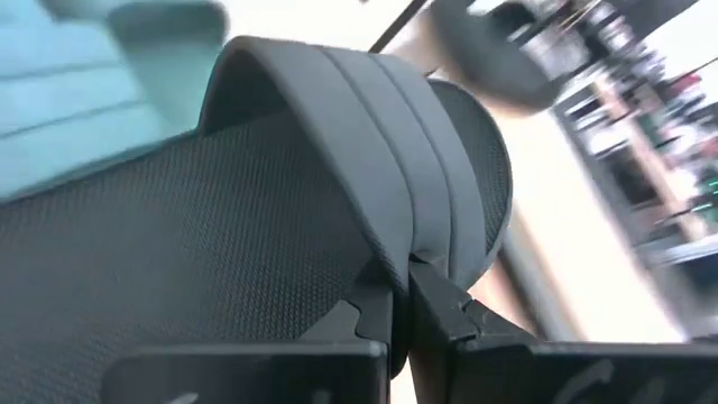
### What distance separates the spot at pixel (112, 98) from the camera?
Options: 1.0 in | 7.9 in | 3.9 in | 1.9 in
7.9 in

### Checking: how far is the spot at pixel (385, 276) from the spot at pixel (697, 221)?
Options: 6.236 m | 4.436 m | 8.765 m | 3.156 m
3.156 m

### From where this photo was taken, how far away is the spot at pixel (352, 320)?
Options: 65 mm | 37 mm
65 mm

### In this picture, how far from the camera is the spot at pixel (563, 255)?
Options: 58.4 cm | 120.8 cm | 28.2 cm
28.2 cm

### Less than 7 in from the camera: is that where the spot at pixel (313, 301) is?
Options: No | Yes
Yes

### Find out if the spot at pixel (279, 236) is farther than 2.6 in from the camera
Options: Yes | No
Yes

